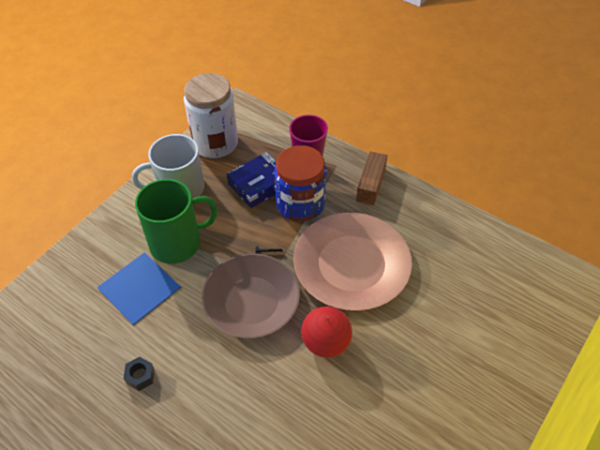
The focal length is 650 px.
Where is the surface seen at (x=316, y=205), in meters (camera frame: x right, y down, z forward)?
(0.027, -0.032, 1.071)

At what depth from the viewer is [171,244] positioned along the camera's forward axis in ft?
3.29

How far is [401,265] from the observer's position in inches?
40.48

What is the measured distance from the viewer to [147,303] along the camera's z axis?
1.00m

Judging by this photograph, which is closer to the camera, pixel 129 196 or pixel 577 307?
pixel 577 307

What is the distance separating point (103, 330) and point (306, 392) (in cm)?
32.2

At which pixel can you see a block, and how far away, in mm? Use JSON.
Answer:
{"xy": [371, 178], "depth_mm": 1107}

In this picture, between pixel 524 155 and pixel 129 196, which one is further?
pixel 524 155

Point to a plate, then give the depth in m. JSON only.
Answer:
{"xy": [352, 261], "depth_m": 1.044}

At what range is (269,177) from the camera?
3.673ft

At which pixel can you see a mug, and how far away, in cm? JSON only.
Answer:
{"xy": [173, 157], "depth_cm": 114.0}

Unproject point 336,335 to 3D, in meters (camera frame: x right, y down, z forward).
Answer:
(0.050, 0.153, 0.901)

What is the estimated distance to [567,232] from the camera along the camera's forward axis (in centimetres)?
199.1

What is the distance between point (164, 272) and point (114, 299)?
0.09 metres

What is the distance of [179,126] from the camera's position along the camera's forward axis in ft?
7.49

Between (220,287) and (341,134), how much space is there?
1.33 meters

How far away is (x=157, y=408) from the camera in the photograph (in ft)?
2.95

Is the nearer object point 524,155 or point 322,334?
point 322,334

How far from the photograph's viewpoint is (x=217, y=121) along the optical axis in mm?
1110

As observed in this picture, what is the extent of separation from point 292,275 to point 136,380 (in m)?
0.28
